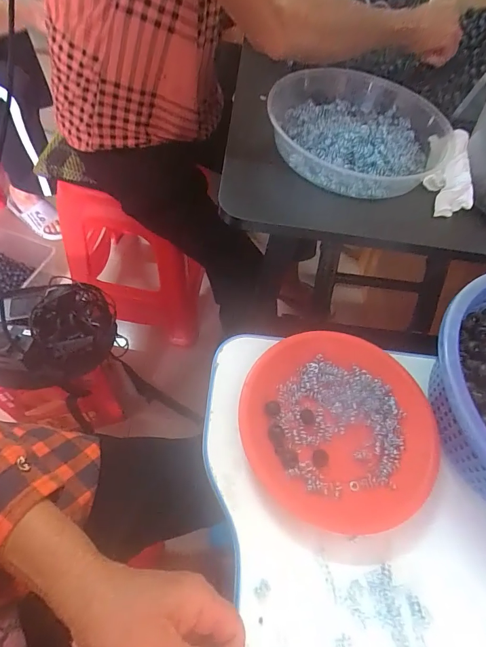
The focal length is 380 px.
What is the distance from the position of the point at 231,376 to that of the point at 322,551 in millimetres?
187

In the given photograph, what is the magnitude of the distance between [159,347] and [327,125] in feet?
2.63

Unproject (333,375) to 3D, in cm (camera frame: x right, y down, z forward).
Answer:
(9.9, 5.7, 41.3)

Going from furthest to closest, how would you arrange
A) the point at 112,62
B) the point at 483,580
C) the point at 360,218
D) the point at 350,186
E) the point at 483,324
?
the point at 112,62
the point at 360,218
the point at 350,186
the point at 483,324
the point at 483,580

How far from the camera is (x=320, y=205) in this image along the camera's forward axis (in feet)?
1.59

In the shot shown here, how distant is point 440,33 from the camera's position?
566mm

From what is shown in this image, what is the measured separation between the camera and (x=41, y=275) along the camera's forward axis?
3.859ft

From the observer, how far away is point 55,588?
0.25m

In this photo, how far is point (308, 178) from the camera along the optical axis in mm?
452

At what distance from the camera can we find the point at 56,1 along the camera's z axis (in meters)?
0.50

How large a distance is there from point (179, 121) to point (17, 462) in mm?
568

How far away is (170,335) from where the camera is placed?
1.09 meters

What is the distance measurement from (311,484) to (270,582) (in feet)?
0.28

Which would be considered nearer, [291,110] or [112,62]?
[291,110]

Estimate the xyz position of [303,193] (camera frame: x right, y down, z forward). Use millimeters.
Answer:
(75, -163, 473)

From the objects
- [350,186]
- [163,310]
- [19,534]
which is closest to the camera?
[19,534]

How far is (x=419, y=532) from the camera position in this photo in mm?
342

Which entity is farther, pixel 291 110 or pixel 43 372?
pixel 43 372

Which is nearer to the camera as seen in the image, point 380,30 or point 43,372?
point 380,30

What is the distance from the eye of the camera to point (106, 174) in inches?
28.11

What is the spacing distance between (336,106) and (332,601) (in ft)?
1.93

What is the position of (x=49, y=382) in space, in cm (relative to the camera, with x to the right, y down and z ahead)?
(-35.3, 10.9, 69.0)

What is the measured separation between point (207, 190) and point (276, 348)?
436 mm
